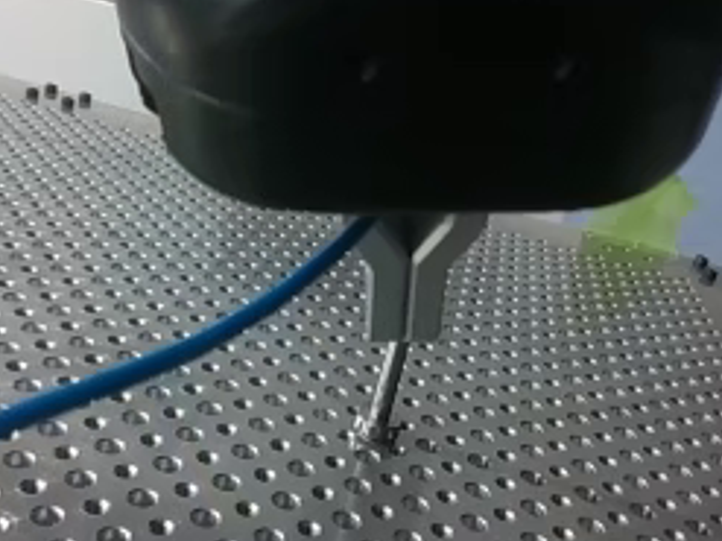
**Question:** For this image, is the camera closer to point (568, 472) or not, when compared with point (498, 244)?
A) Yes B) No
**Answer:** A

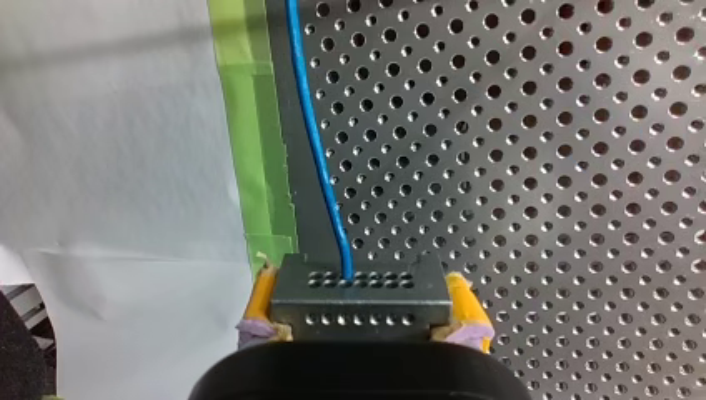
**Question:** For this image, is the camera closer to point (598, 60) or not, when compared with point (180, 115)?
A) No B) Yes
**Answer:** B

